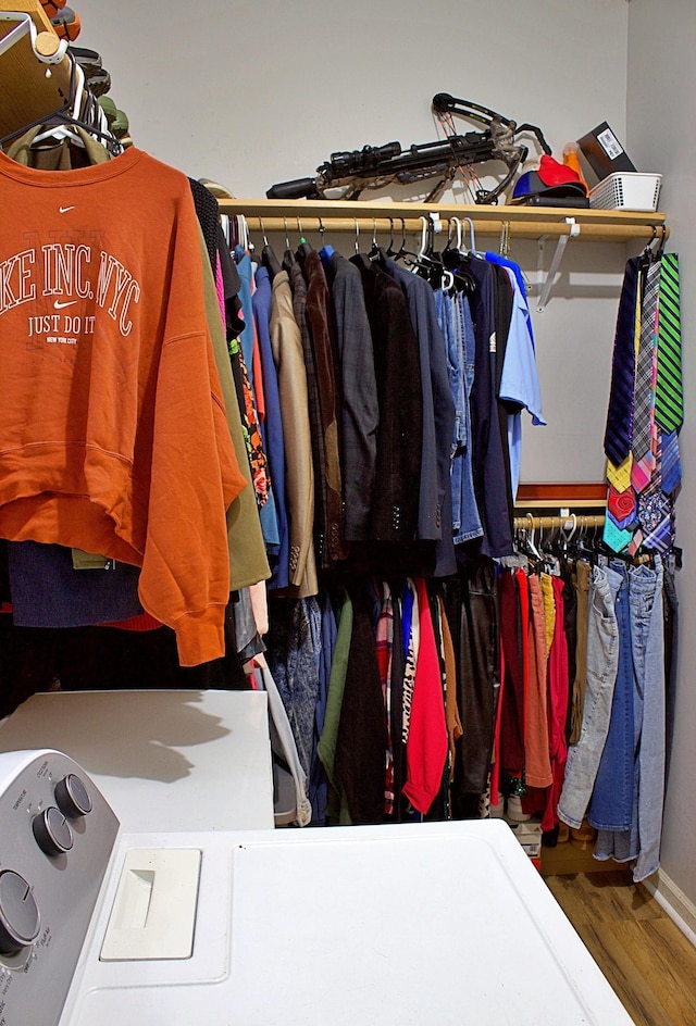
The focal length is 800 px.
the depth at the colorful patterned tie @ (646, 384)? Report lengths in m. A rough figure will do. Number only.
2.36
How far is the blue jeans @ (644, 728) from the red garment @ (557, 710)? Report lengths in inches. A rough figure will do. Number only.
10
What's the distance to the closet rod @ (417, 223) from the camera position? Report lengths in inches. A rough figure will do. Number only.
91
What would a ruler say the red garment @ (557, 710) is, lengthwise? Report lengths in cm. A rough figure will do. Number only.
76
